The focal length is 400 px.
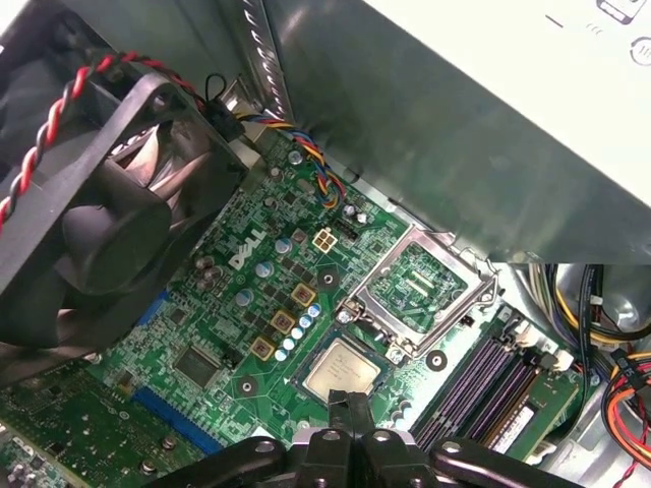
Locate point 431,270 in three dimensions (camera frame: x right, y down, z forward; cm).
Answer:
(5.9, 1.2, 22.5)

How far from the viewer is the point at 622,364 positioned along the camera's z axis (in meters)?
0.191

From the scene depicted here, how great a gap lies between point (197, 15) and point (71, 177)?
0.083m

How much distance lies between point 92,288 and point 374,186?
0.509 feet

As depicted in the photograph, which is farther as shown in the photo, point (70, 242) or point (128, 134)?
point (70, 242)

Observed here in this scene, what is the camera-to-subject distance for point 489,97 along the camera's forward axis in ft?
0.284

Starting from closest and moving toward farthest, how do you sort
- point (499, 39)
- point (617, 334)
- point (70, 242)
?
point (499, 39), point (70, 242), point (617, 334)

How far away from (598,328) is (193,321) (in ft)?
0.724

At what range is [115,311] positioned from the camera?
0.161 metres

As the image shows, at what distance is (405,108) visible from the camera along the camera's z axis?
0.118m

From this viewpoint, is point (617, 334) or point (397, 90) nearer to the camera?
point (397, 90)

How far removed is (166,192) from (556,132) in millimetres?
124

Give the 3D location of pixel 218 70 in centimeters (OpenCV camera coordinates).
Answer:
(-4.6, -7.5, 16.9)

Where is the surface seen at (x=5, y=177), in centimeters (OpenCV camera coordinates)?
(-6.8, -1.5, 8.5)

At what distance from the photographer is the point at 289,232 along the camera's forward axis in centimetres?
22.7

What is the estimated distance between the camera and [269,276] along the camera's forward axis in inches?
8.84

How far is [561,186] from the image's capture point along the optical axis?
0.324 feet

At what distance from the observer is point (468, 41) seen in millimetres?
85

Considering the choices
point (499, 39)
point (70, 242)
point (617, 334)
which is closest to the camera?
point (499, 39)

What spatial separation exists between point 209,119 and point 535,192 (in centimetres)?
9.9

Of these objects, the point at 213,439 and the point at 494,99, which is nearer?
the point at 494,99

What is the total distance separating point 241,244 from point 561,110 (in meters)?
0.175

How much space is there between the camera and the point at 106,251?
115 millimetres
